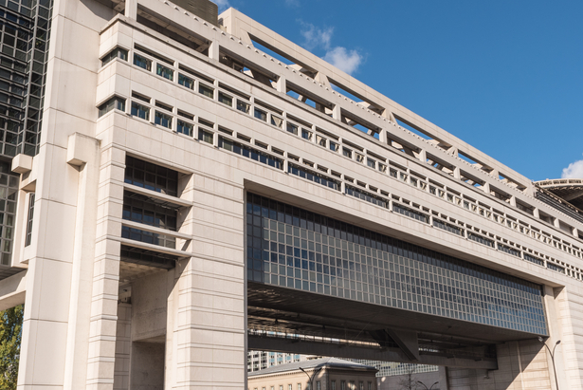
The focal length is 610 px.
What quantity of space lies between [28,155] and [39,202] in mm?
4935

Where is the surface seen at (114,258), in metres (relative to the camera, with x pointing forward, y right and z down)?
(32.13, -9.21, 3.33)

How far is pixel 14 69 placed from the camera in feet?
125

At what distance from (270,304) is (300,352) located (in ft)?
33.9

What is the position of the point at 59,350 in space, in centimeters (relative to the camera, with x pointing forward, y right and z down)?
(3077, -1163, 781)

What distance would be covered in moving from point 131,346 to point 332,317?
69.1ft

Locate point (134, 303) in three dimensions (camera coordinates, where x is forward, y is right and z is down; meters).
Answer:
(39.38, -10.08, 6.96)

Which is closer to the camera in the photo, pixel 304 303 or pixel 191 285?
pixel 191 285

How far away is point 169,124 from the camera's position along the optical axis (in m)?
37.5

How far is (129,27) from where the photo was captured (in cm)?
3753

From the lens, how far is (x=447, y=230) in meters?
57.0

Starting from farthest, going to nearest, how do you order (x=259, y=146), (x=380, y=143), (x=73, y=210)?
(x=380, y=143), (x=259, y=146), (x=73, y=210)

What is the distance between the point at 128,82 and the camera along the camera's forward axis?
119 feet

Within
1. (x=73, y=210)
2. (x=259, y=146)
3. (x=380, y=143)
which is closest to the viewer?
(x=73, y=210)

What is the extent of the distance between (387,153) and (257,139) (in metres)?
16.3

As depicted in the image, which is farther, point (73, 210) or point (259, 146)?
point (259, 146)

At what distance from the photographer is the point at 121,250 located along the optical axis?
3444cm

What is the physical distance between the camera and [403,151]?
192 ft

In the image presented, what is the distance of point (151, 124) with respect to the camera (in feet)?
118

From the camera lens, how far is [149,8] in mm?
40122

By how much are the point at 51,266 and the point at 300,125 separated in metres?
21.8

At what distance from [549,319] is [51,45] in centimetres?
5925

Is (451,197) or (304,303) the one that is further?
(451,197)
